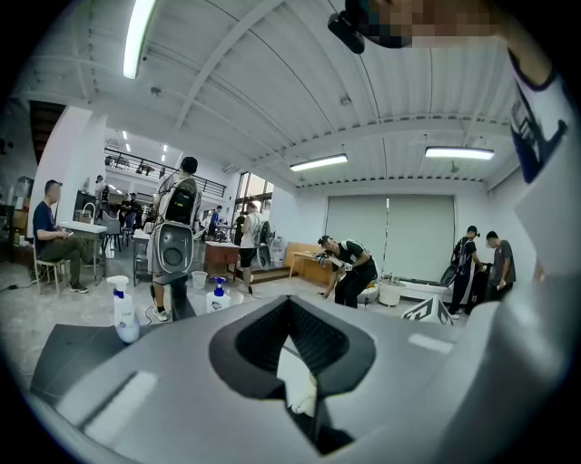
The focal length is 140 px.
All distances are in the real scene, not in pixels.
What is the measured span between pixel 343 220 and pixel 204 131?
403.1cm

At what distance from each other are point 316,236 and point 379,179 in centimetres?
237.8

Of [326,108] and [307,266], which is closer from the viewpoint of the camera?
[326,108]

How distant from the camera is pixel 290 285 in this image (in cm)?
308.6

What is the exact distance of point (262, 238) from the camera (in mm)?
2338

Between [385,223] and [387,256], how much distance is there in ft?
2.899

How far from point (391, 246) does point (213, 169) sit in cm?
742.3

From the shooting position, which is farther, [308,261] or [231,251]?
[308,261]

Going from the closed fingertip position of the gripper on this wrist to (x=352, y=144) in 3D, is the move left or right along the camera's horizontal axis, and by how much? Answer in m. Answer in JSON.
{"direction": "right", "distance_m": 1.141}

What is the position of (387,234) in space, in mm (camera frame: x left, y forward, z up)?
(-2542, 3139, -99)

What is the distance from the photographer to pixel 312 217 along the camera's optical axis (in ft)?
13.651

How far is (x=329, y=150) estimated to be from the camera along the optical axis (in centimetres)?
245.3

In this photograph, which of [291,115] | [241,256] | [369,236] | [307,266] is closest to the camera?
[291,115]

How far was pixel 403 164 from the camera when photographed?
87.91 inches

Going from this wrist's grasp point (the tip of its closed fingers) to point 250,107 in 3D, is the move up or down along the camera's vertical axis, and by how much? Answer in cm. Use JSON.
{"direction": "up", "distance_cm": 189.9}

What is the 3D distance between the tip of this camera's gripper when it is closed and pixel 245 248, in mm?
2285

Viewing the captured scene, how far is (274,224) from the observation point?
496.6 cm

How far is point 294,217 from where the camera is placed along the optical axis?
4.511 m

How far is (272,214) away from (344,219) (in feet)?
8.394

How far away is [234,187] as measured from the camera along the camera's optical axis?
5957mm

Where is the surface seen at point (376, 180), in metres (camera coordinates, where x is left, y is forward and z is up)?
(-2.269, 3.132, 1.310)

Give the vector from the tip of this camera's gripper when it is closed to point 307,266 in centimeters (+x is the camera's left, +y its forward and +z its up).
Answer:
(-49.9, 375.5, -100.4)

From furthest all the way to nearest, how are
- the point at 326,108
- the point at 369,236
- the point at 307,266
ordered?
the point at 307,266
the point at 369,236
the point at 326,108

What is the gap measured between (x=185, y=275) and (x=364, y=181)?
13.267 feet

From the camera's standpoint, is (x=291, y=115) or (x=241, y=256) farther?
(x=241, y=256)

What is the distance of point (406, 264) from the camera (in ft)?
9.221

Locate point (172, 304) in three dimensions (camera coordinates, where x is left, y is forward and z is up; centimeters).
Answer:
(29.5, 25.8, -18.9)
